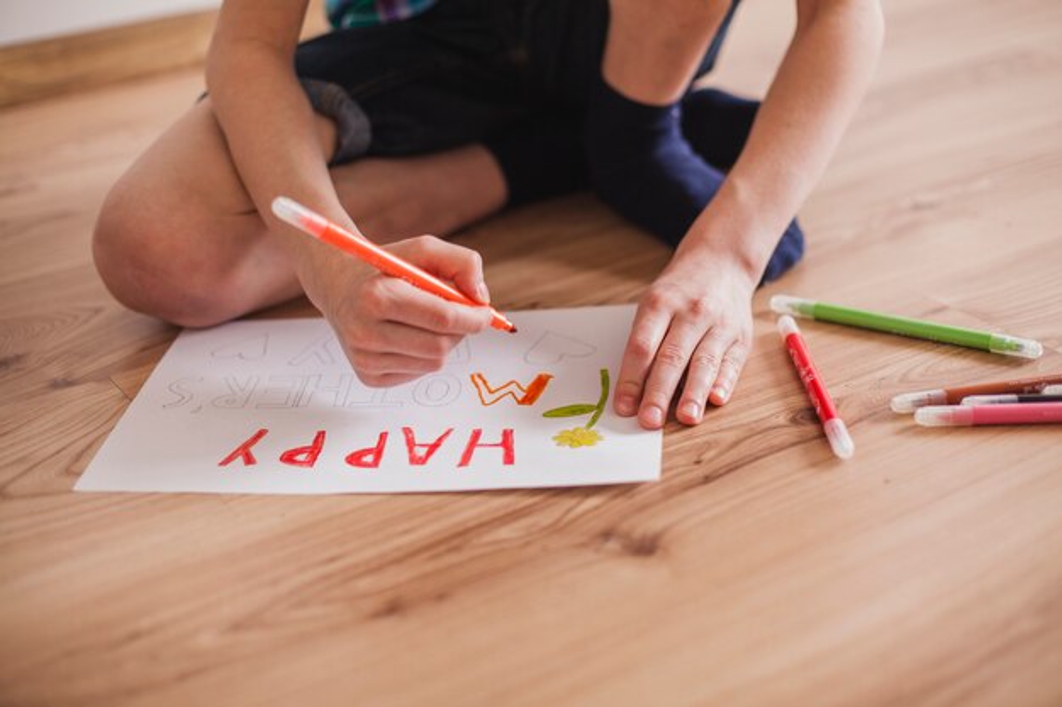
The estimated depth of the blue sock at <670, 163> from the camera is 106.1 centimetres.
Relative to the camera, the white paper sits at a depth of 87.9 centimetres.
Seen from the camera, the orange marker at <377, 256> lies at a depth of 79.4 centimetres.
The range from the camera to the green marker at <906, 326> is 92.5 centimetres.
